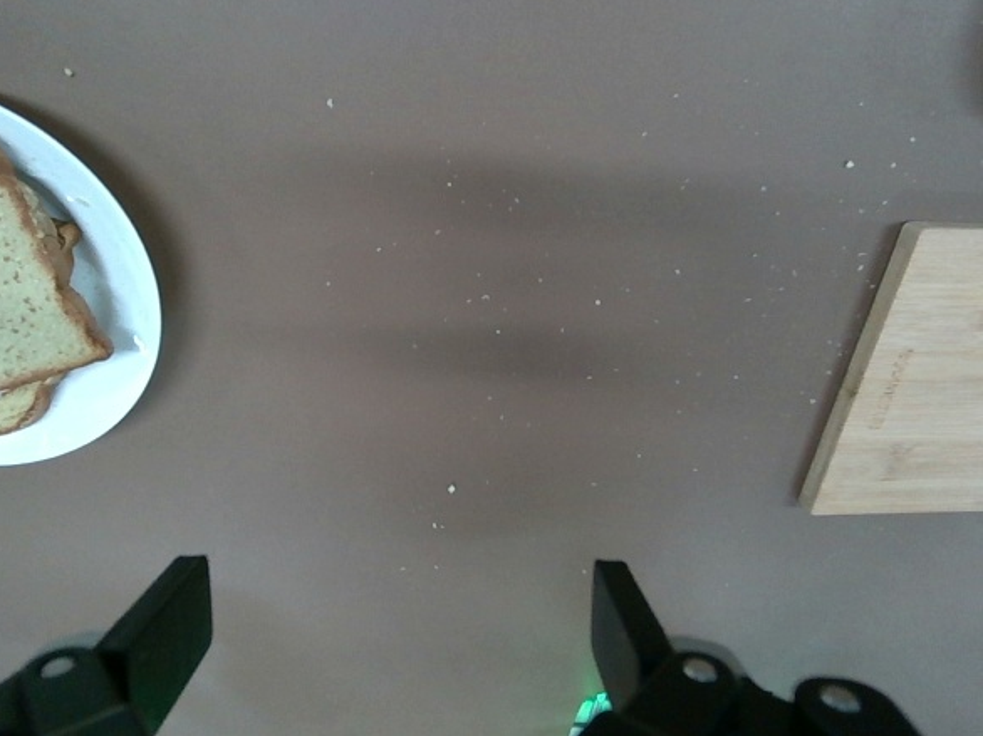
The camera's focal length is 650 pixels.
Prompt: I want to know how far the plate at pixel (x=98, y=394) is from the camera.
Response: Somewhere near 37.2 cm.

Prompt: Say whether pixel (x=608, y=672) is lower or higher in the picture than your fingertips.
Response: Pixel (x=608, y=672) is lower in the picture.

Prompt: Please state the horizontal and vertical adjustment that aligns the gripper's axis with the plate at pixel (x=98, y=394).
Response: 19.0 cm to the left and 0.4 cm up, roughly.

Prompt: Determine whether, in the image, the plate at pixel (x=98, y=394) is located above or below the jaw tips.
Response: In the image, the plate at pixel (x=98, y=394) is above the jaw tips.

